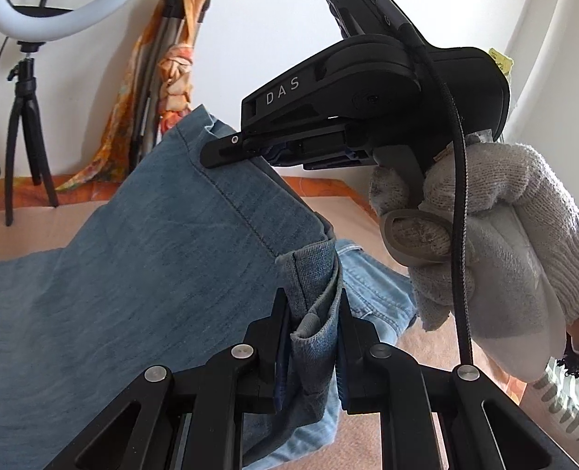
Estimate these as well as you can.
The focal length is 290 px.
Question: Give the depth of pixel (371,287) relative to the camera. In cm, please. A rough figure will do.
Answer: Looks like 38 cm.

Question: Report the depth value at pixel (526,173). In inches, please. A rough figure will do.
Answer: Depth: 3 in.

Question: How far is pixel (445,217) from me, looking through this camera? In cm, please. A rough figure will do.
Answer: Estimated at 10 cm.

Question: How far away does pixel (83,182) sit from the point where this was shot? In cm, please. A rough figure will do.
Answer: Around 34 cm.

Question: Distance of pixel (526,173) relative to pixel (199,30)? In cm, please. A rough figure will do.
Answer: It's about 44 cm.

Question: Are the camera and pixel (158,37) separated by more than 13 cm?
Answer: Yes

